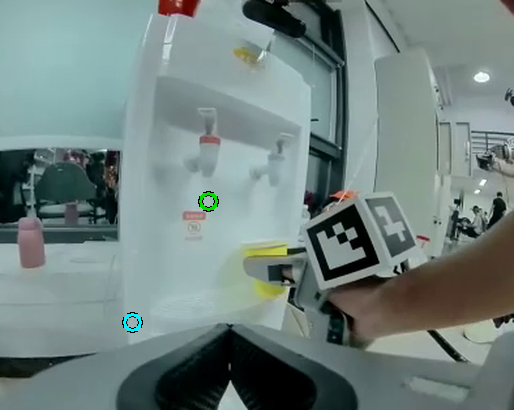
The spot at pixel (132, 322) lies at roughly 17.6 cm from the camera.
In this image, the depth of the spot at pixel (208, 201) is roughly 26.9 cm.
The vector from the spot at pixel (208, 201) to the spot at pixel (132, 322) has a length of 18.6 cm.
